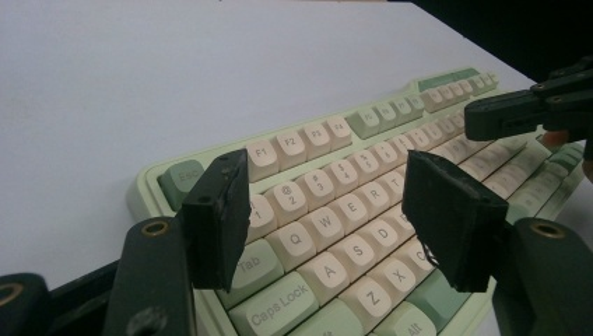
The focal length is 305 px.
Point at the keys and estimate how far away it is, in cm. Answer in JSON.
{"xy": [329, 234], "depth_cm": 14.0}
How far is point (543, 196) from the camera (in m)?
0.21
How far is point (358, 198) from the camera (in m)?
0.16
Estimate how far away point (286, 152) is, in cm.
15.7
